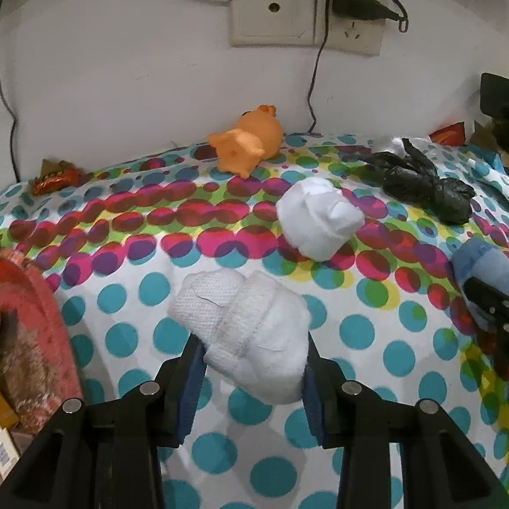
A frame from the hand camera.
(1) To pick up the white cloth @ x=253, y=324, how wide is it across?
Solution: 5.7 centimeters
(2) I want to know how far the white cloth @ x=253, y=324 is from the camera.
Solution: 9.4 centimeters
